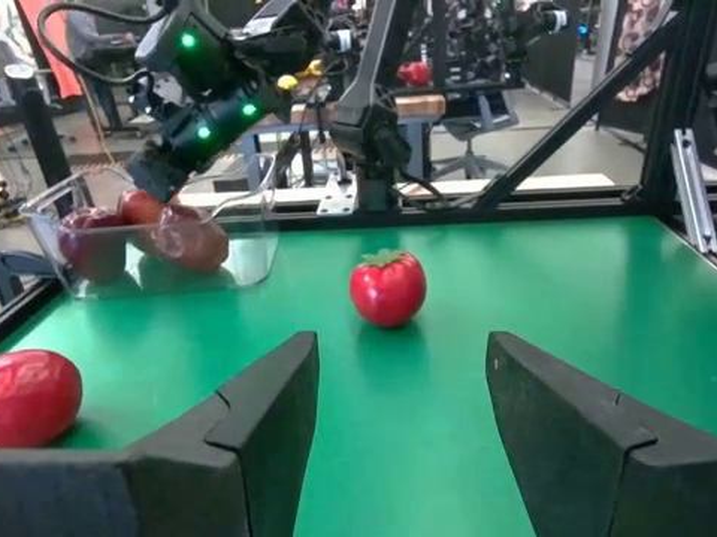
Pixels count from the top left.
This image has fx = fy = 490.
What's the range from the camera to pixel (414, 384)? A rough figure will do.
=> 15 inches
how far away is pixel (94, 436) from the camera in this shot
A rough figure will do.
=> 14 inches
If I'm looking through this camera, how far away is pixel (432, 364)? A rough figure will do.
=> 16 inches
